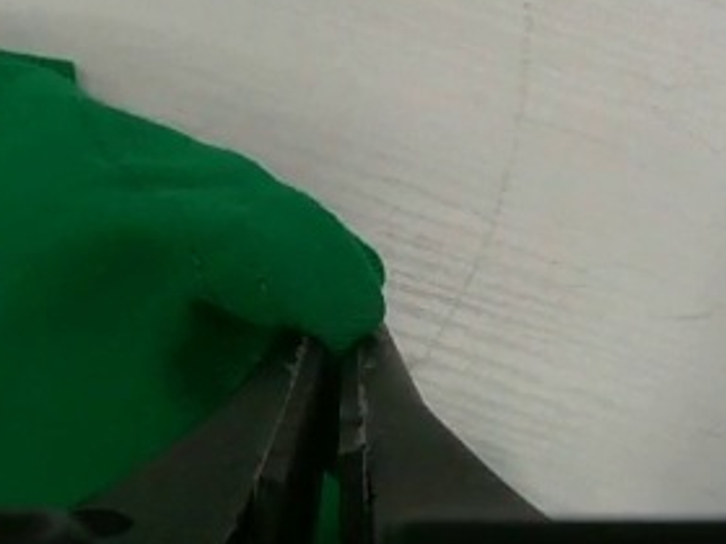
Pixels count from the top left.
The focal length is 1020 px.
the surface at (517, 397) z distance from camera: 9.2 inches
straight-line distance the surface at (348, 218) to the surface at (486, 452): 2.4 inches
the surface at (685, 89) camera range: 9.3 inches
